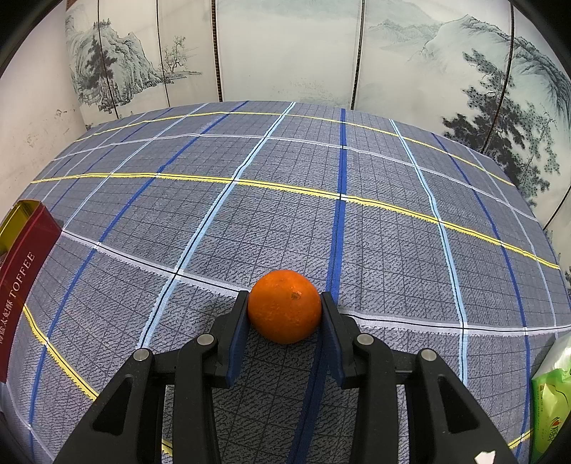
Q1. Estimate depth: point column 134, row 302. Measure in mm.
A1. Maybe 123 millimetres.

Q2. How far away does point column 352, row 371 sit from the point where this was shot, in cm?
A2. It's about 6.5 centimetres away.

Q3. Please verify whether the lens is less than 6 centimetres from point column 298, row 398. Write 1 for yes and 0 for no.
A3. 0

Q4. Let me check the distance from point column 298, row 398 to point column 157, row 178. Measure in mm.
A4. Estimated: 249 millimetres.

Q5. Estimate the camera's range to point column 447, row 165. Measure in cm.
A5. It's roughly 26.0 centimetres from the lens.

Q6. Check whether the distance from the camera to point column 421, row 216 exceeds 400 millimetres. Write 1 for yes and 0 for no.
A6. 0

